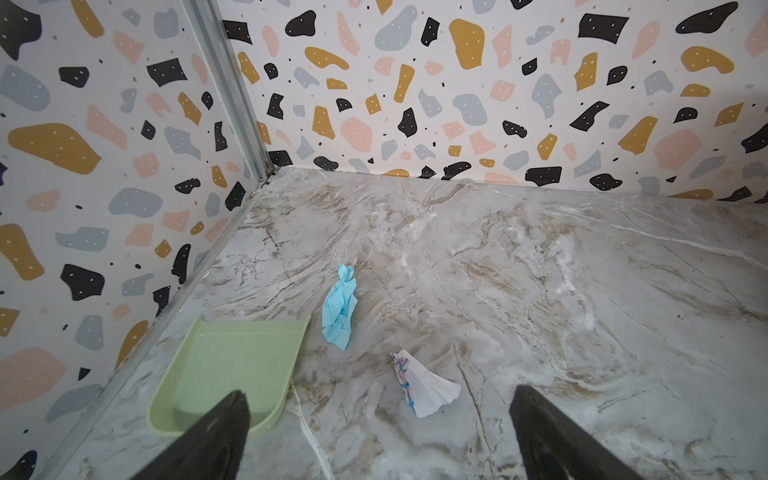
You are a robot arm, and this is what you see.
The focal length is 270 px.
To help someone find the pale green dustpan seen at (232, 365), should I tell them to look left of the white scrap seen at (424, 386) in the image?
Answer:
Yes.
Using the usual image convention with the origin at the top-left corner, which has a smaller row index: the blue scrap seen at (340, 311) or the white scrap seen at (424, 386)?
Answer:
The blue scrap.
Turning the picture a quarter turn clockwise, is the pale green dustpan seen at (232, 365) then below or above the white scrap seen at (424, 386)?
Answer:
Above.
